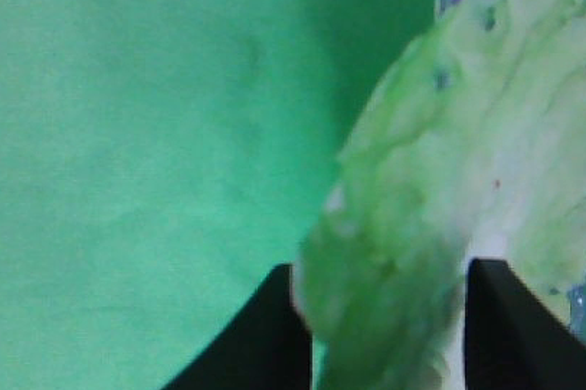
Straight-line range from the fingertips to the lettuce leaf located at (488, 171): 30 millimeters.
